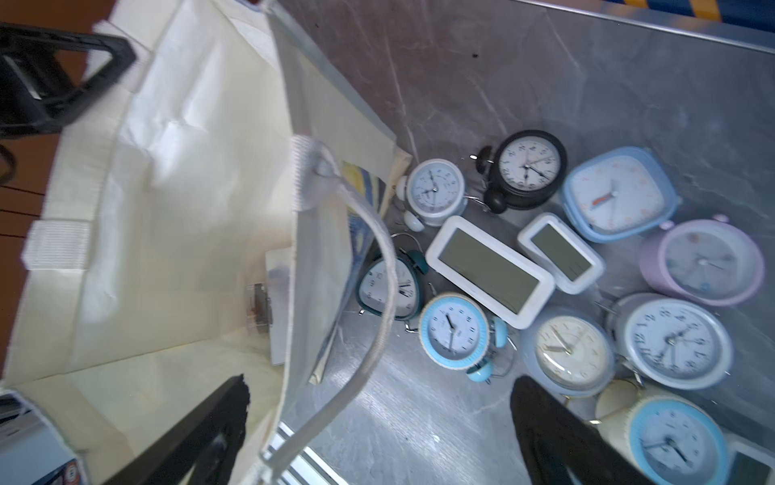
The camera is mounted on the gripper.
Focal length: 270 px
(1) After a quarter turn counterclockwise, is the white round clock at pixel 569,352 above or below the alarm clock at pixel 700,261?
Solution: Below.
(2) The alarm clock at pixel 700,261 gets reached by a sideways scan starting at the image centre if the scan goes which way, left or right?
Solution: Right.
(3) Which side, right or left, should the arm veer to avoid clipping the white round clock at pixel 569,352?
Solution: Left.
